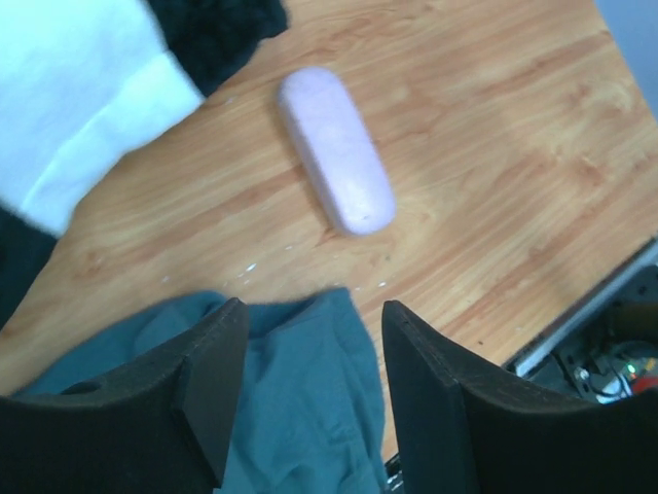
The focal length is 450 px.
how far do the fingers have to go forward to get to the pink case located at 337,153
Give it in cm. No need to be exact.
Roughly 23cm.
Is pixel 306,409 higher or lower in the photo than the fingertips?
Lower.
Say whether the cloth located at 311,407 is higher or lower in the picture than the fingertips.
Lower.
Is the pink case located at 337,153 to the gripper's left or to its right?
Right.
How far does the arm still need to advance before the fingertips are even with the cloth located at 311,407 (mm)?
Roughly 52mm.
